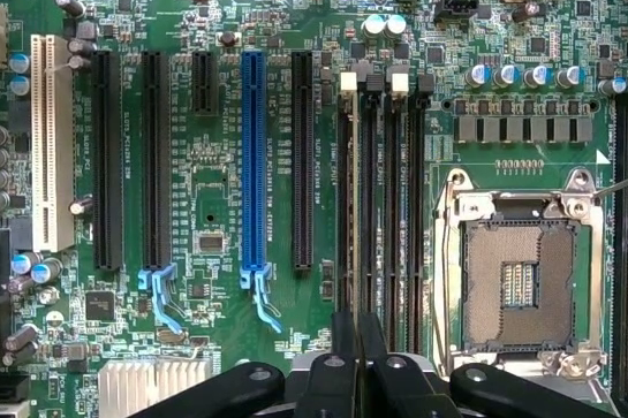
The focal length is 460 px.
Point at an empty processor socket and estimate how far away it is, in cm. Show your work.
Position in the image: (521, 272)
Edge pixels: (518, 351), (521, 221)
Size in pixels = √((521 − 518)² + (351 − 221)²) = 130 px
Actual size ≈ 5.8 cm
Distance = focal length × actual size ÷ size in pixels = 460 × 5.8 ÷ 130 = 20.5 cm
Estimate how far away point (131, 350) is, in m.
0.196
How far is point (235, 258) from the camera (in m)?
0.198
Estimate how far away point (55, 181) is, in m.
0.181
